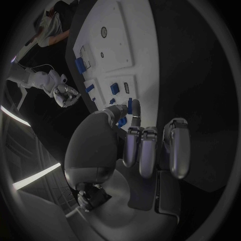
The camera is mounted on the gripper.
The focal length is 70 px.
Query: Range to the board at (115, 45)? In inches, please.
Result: 4 inches
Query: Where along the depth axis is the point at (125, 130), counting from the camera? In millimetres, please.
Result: 319 millimetres
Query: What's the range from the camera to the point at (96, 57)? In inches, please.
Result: 7 inches
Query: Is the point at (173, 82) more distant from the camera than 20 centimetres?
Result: no
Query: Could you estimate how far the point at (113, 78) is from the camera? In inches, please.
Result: 7 inches
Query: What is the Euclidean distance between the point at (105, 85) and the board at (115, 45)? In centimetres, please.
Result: 13 centimetres
